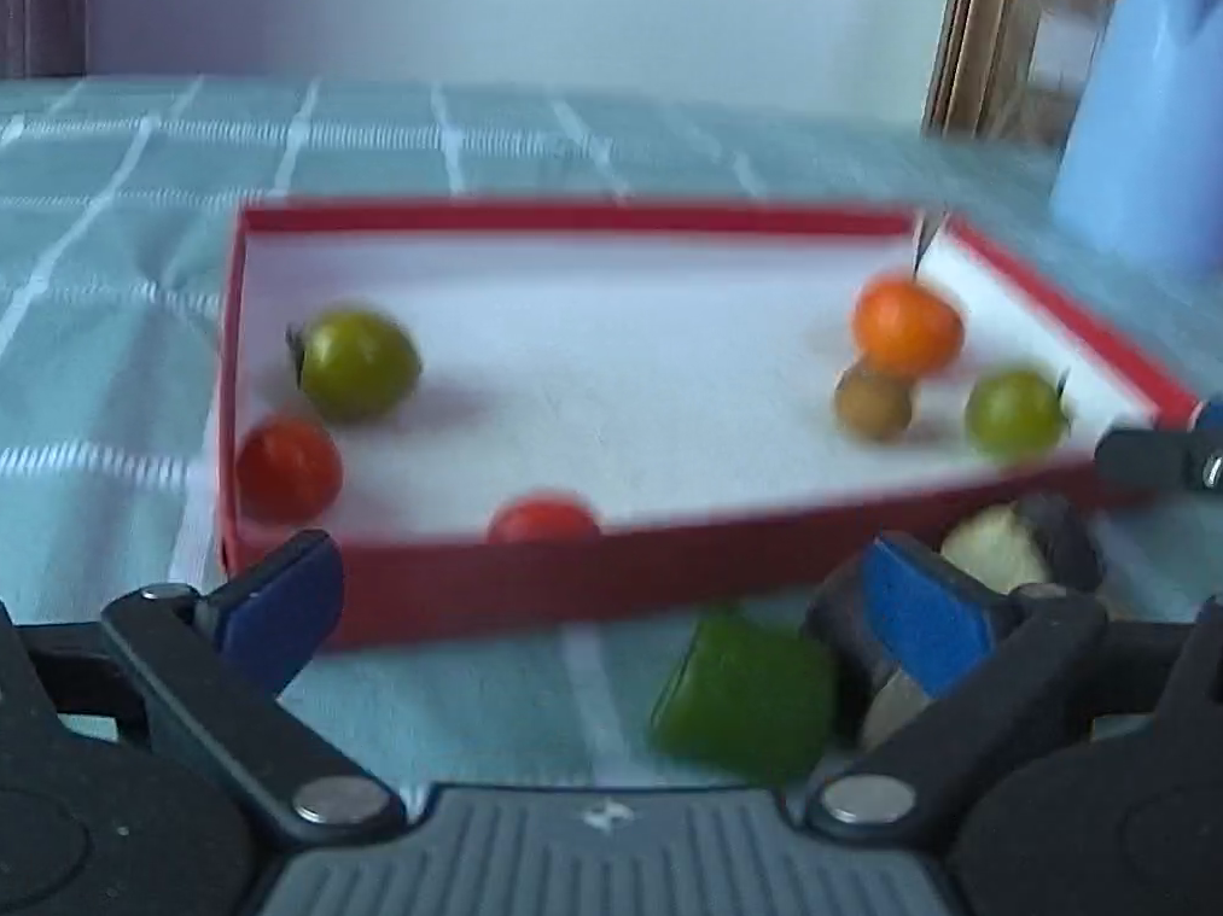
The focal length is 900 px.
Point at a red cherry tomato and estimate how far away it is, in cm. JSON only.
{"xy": [574, 520], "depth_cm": 19.5}
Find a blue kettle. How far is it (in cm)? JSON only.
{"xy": [1158, 161], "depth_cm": 53.0}
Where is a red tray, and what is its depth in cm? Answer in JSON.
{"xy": [647, 357], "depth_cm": 31.4}
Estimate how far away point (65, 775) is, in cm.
5.5
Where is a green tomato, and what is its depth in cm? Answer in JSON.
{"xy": [360, 368], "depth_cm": 24.0}
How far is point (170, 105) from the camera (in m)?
0.528
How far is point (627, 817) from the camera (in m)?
0.059
